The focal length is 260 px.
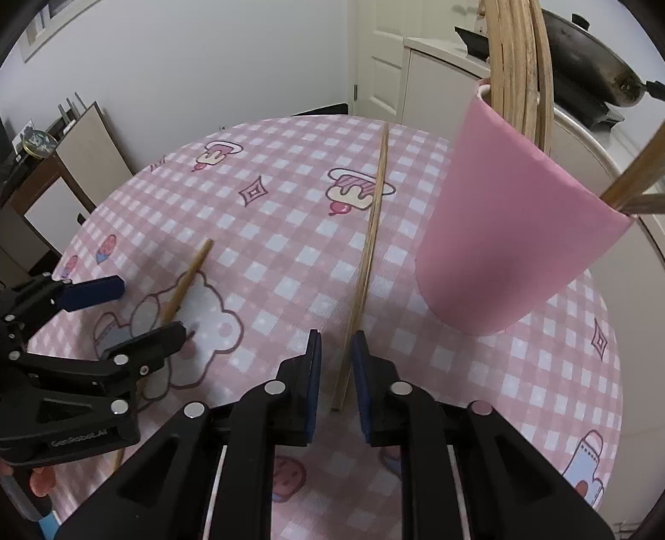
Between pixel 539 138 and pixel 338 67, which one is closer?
pixel 539 138

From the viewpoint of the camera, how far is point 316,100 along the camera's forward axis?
1365 millimetres

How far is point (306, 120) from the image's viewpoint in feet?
0.831

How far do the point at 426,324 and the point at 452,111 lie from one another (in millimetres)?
373

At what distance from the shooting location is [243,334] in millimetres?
137

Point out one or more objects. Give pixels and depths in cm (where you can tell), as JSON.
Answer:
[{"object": "black wok", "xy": [590, 64]}, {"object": "pink cup", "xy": [504, 234], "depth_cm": 7.4}]

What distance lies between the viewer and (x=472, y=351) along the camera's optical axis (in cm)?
12.7

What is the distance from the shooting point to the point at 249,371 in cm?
12.7

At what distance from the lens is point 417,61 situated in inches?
13.01

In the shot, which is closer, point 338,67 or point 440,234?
point 440,234

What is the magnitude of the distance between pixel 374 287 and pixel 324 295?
28mm

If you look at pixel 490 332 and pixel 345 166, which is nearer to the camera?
pixel 490 332

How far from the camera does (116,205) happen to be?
20.5 centimetres

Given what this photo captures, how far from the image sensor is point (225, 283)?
0.504ft

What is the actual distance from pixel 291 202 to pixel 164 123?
140.8 cm

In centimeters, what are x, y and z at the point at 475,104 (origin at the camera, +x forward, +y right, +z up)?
(6.6, 4.8, 5.6)

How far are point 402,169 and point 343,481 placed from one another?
218 millimetres

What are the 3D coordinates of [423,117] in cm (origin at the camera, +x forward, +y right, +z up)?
(40.1, 16.4, 27.8)
